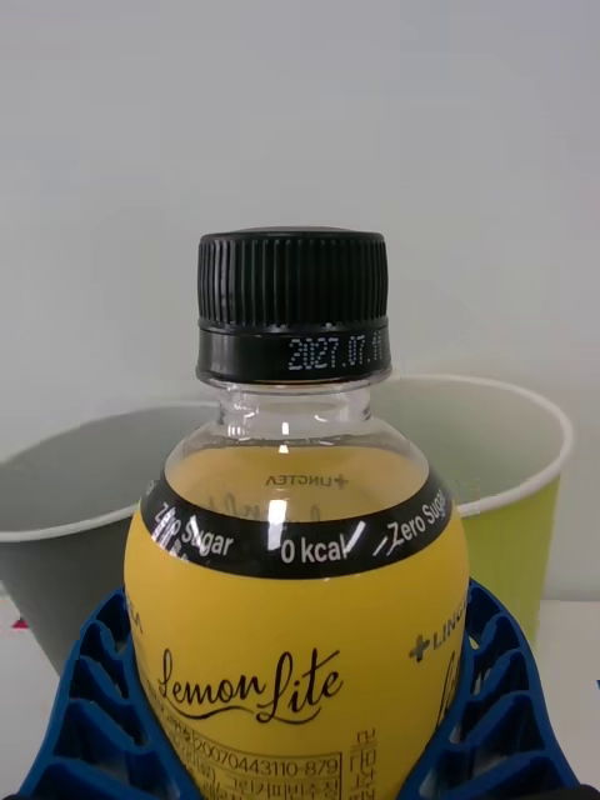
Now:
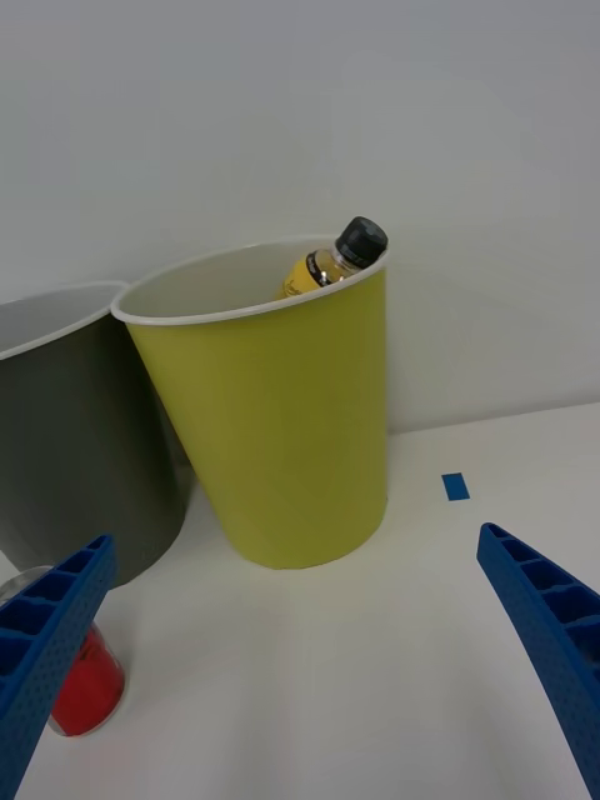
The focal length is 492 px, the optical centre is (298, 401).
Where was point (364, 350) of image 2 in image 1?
[530, 550]
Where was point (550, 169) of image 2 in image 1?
out of view
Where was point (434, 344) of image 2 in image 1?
[583, 498]
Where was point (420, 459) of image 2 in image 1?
[560, 638]
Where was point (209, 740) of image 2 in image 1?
out of view
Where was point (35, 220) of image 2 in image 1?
[150, 338]
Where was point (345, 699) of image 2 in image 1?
out of view
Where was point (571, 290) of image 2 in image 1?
out of view
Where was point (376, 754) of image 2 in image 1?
out of view
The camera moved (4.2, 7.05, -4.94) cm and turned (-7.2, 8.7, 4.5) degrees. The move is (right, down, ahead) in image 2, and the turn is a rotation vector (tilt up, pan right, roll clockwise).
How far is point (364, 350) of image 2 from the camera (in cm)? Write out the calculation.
Same point in image 1: (530, 550)
Lens distortion: small
Without the rotation = (530, 550) rotated by (7.2, -8.7, -4.5) degrees = (447, 464)
Parallax in y = 464 - 350 = 114 px
Pixels from centre = 464 - 401 = 63 px
Depth = (focal length · move down - pixels from centre · move ahead) / parallax = (492 · 7.05 - 63 · (-4.94)) / 114 = (3468.6 - (-311.22)) / 114 = 3779.82 / 114 = 33.2 cm
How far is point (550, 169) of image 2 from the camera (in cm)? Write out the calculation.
Same point in image 1: out of view, so can't triangulate
Estimated depth ≈ 42.1 cm
